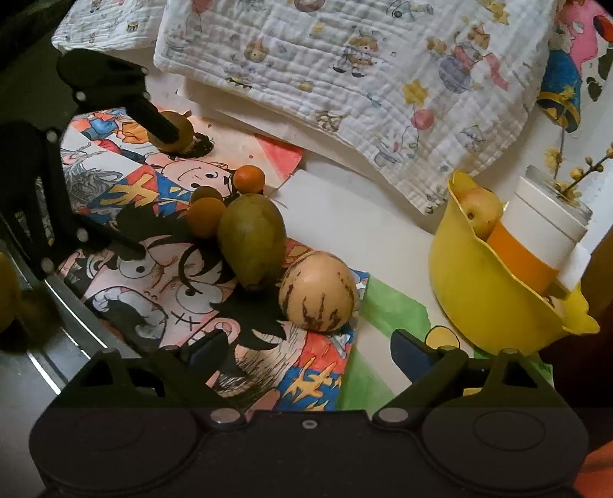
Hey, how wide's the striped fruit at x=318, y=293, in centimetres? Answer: 5.0
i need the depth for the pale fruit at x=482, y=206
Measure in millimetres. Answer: 243
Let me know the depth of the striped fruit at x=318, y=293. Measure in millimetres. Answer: 175
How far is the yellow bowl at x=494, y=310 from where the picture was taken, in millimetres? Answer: 193
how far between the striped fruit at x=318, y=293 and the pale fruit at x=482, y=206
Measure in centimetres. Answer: 19.4
